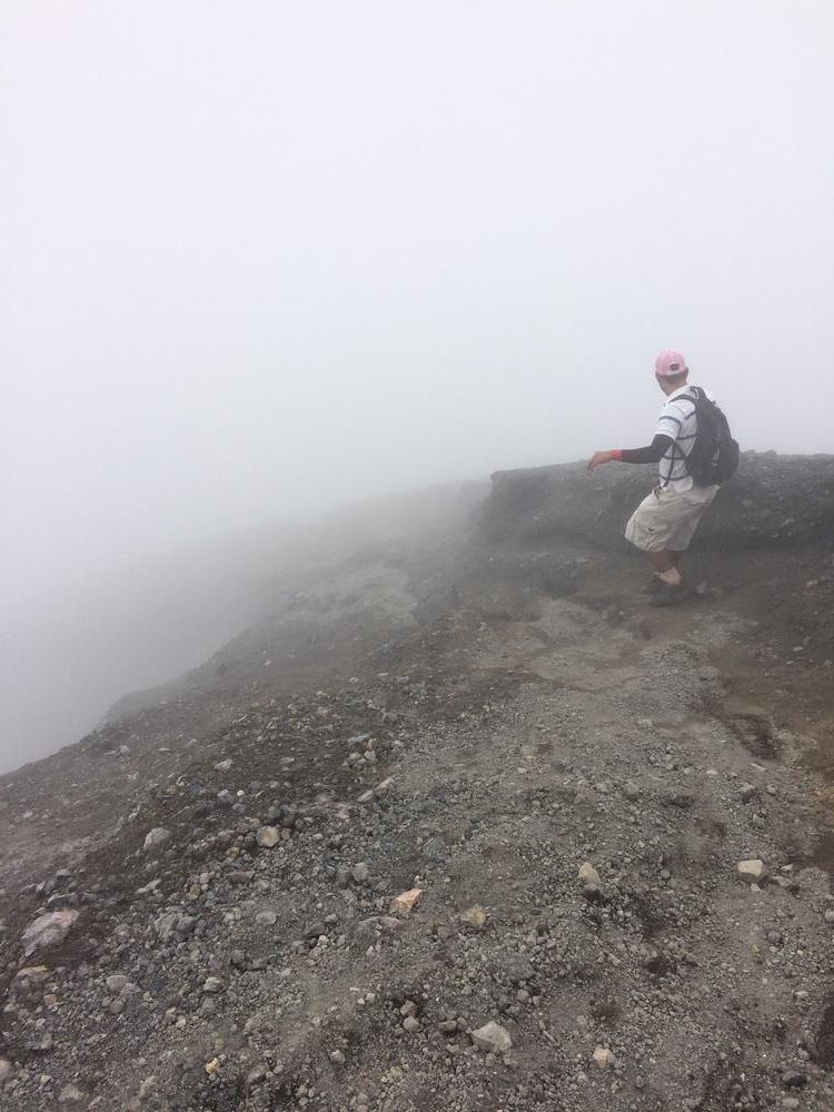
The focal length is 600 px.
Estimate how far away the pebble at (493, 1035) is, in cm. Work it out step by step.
Edges: (470, 1037), (511, 1038)
Real size ≈ 24.4 cm
Size in the image = √((511 - 470)² + (1038 - 1037)²) = 41 px
Distance = focal length · real size / size in the image = 600 · 24.4 / 41 = 357.1 cm
